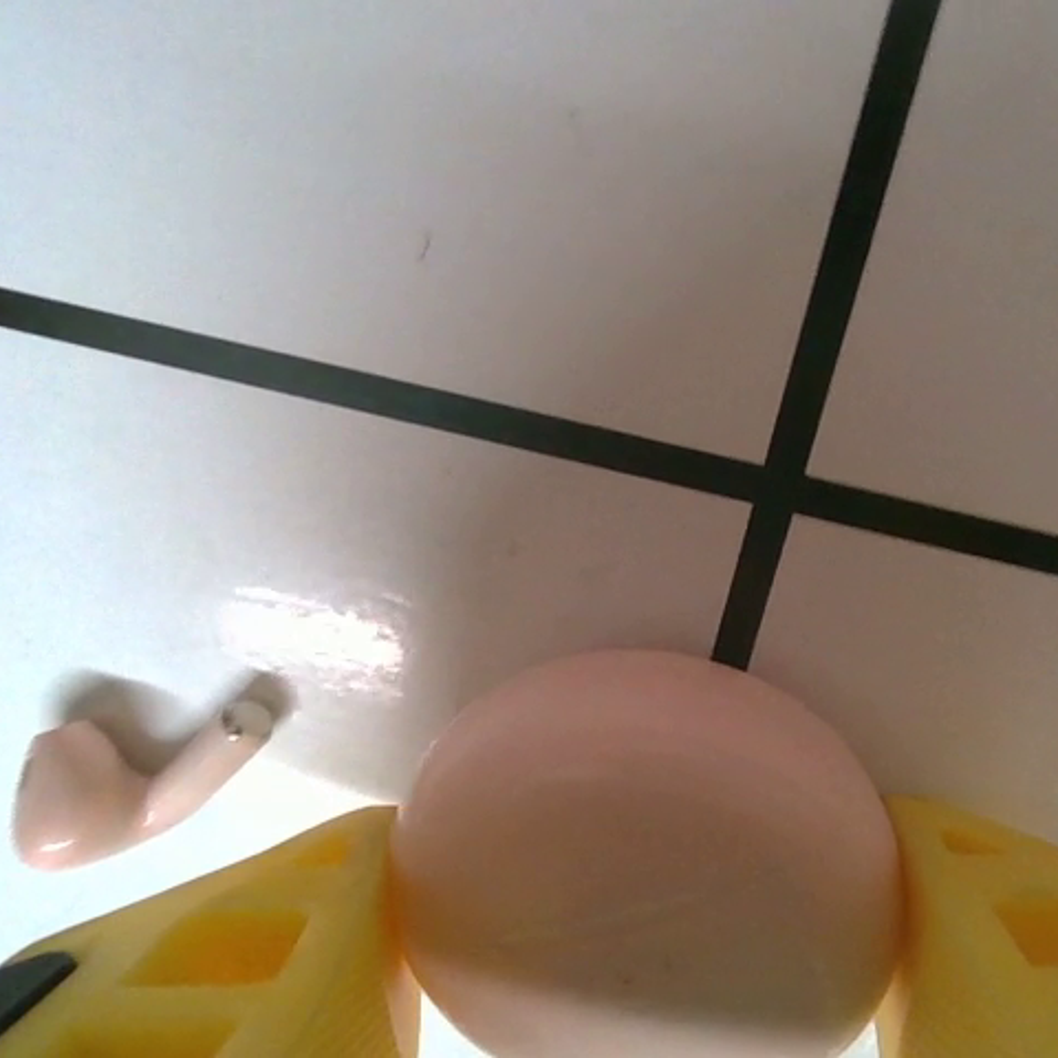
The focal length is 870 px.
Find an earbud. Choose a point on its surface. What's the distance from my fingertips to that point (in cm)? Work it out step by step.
Where the fingertips would meet: at (642, 859), depth ≈ 9.3 cm
Earbud: at (87, 805), depth ≈ 9.9 cm
Ahead = object depth - fingertip depth = 9.9 - 9.3 = 0.6 cm
Right of the fingertips ≈ -6.3 cm
Down from the fingertips ≈ -0.4 cm
Straight-line distance = sqrt(ahead^2 + right^2 + down^2) = sqrt(0.6^2 + (-6.3)^2 + (-0.4)^2) = 6.3 cm
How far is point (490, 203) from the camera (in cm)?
7.7
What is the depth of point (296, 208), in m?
0.080
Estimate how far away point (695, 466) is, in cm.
8.3
